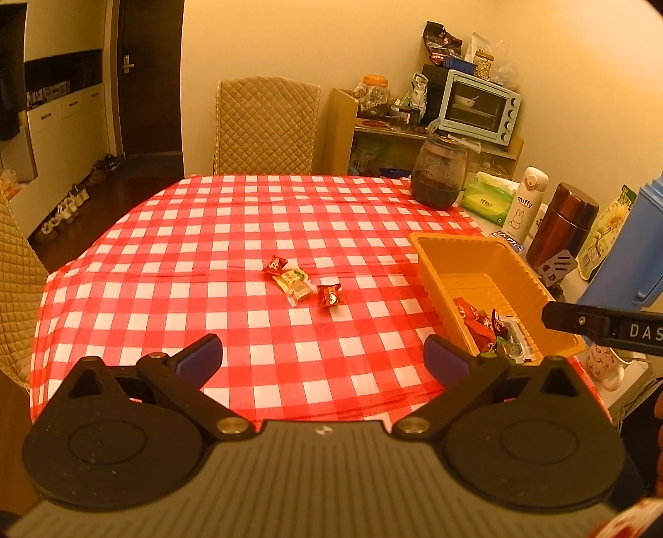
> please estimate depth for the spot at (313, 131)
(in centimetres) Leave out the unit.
123.4
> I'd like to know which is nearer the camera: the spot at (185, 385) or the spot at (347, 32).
spot at (185, 385)
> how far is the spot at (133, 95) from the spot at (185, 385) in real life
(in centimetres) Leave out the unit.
335.6
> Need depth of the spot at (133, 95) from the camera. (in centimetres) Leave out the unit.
232.5
